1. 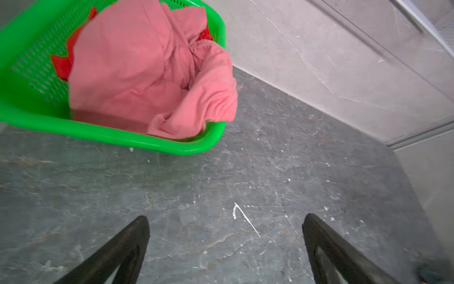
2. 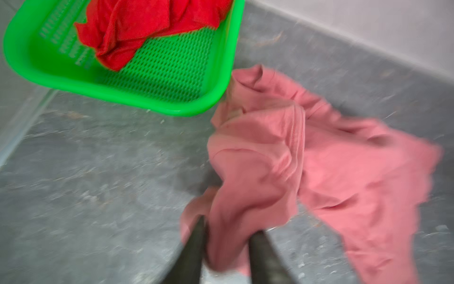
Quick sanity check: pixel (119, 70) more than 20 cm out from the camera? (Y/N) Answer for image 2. Y
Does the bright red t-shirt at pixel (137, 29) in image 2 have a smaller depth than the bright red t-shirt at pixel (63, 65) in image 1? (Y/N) N
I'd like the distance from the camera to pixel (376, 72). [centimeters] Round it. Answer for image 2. 38
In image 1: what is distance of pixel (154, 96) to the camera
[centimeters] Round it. 31
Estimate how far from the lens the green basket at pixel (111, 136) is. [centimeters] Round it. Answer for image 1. 17
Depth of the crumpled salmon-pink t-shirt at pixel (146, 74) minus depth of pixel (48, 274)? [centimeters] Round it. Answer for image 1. 10
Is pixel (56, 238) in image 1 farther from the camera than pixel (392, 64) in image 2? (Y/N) N
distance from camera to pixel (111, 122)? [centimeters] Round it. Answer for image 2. 27
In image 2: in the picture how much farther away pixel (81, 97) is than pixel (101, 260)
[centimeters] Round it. 6
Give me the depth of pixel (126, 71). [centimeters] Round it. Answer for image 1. 25
